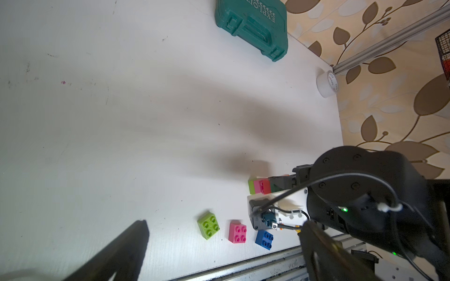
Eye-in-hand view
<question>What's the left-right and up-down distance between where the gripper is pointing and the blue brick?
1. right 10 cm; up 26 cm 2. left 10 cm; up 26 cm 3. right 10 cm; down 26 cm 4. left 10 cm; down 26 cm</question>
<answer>3.</answer>
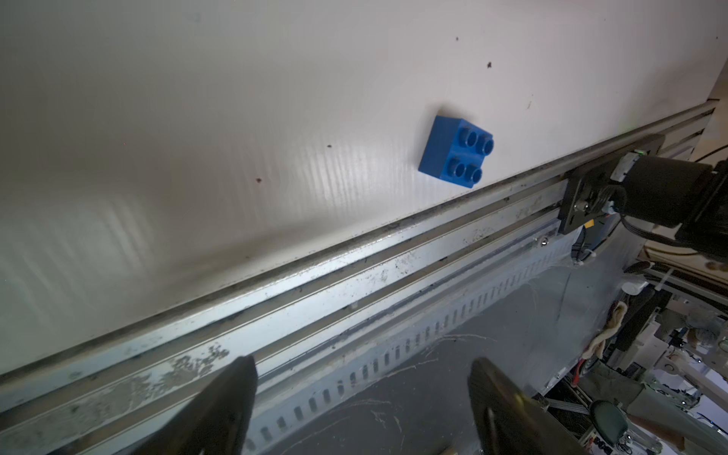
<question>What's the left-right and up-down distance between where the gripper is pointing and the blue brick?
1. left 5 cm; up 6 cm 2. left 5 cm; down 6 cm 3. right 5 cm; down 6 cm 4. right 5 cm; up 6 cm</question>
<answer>4.</answer>
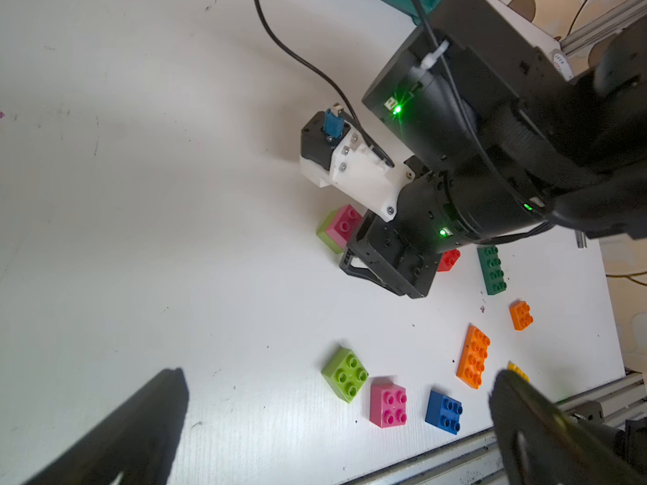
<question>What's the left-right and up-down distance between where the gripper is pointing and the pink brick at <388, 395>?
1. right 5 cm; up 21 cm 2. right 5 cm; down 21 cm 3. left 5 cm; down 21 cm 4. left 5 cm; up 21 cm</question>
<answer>2.</answer>
